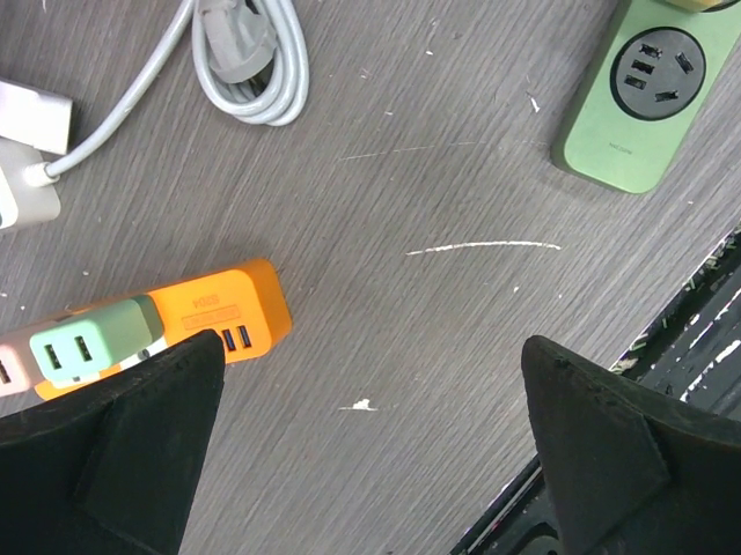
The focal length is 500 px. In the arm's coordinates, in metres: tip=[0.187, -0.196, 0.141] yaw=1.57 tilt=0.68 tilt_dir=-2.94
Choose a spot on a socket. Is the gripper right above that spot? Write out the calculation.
Socket: at (620, 135)
Going straight down, the gripper lands at: (414, 265)
Gap right in the image: about 0.092 m
Gap up in the image: about 0.065 m
Image right, in the arm's axes = (cos(yaw), sin(yaw)) = (cos(1.57), sin(1.57)) = (0.001, 1.000)
Image up, in the arm's axes = (-sin(yaw), cos(yaw)) = (-1.000, 0.001)
Move = gap right * image right + gap up * image up = 0.092 * (0.001, 1.000) + 0.065 * (-1.000, 0.001) = (-0.065, 0.092) m
Target = tip + move = (0.187, -0.196) + (-0.065, 0.092) = (0.122, -0.104) m
Length of the move = sqrt((-0.065)^2 + 0.092^2) = 0.113 m
Lined up (within 0.02 m)? 0.113 >= 0.02, so no
